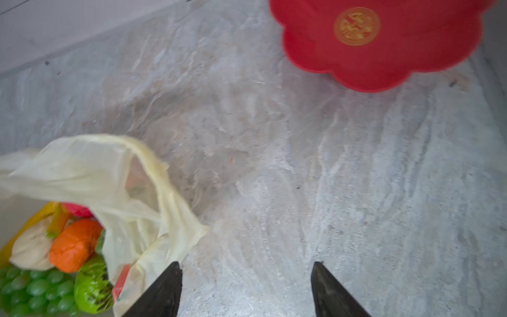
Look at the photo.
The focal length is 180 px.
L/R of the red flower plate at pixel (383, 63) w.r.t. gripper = right
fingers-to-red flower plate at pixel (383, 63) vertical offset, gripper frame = up by 10 cm
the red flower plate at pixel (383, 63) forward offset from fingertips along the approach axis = 23 cm
